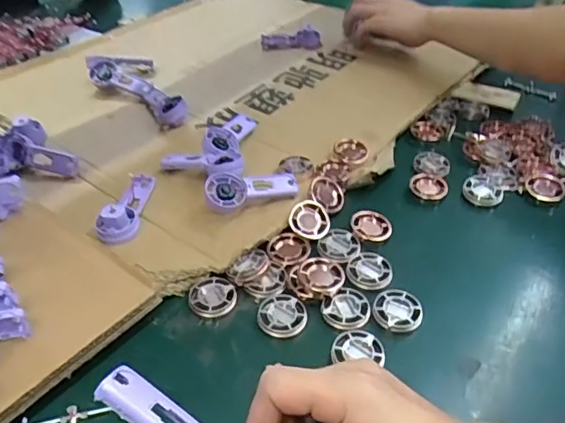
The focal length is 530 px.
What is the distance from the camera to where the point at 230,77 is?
0.773m

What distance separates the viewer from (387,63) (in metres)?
0.768

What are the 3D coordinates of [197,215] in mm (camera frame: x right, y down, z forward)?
(-84, 4, 524)

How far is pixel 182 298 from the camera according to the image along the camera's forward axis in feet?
1.481

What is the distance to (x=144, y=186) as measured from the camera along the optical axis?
546mm

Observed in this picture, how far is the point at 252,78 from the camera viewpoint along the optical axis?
77.7 centimetres

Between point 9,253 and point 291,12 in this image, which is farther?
point 291,12

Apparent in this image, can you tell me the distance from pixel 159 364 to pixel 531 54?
0.491 metres

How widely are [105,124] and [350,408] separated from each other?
0.522 meters

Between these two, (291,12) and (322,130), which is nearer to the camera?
(322,130)

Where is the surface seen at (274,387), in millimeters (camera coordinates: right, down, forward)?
(-4, 87, 259)

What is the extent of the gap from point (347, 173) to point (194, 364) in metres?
0.262

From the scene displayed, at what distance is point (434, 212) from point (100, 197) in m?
0.344

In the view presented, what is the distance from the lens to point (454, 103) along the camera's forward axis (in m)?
0.686

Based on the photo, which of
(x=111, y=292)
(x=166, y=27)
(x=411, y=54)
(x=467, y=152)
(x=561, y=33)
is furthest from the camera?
(x=166, y=27)

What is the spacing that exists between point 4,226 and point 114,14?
0.780 meters

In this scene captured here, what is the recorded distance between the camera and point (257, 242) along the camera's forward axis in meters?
0.483

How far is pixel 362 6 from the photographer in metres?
0.740

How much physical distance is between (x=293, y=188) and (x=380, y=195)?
96 millimetres

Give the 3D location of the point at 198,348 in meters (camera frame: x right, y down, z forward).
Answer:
(-0.066, 0.108, 0.413)

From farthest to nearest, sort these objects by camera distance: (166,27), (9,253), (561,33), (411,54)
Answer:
1. (166,27)
2. (411,54)
3. (561,33)
4. (9,253)

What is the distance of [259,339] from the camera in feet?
1.375

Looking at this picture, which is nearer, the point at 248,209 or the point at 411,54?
the point at 248,209
